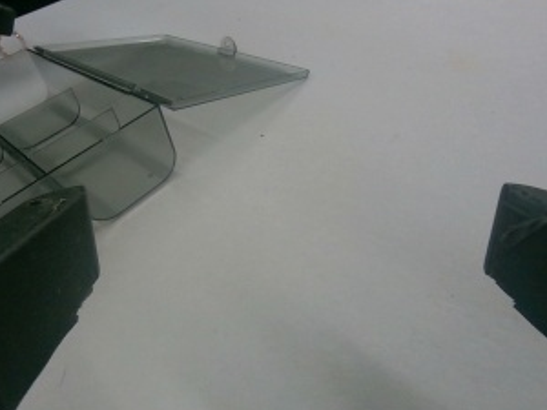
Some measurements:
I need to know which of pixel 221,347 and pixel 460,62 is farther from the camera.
That would be pixel 460,62.

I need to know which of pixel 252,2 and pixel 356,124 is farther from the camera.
That would be pixel 252,2.

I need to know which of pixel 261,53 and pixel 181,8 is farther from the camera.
That would be pixel 181,8.

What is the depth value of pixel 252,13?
About 40.2 centimetres from the camera.

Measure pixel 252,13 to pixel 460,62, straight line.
Approximately 22.0 centimetres.

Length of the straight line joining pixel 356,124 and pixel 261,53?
About 13.4 centimetres, straight-line.

